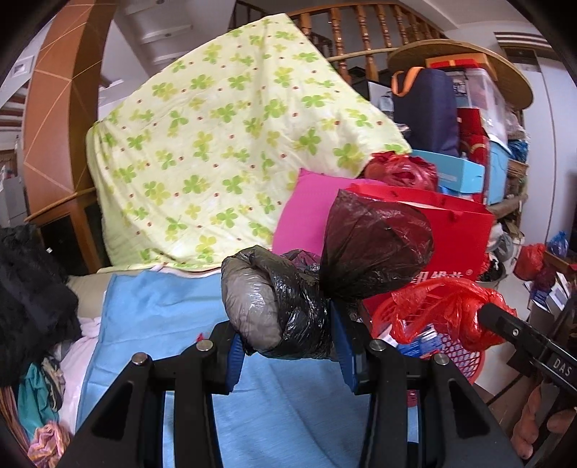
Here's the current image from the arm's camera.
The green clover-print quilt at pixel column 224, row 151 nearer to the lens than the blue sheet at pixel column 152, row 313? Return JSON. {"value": false}
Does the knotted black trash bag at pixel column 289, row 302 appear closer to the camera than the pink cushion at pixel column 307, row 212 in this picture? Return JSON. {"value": true}
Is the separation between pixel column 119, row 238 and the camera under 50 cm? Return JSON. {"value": false}
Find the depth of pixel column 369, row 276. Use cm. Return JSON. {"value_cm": 9.4}
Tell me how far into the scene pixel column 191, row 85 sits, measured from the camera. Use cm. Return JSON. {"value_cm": 80.2}
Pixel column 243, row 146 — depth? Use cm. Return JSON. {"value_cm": 97.4}
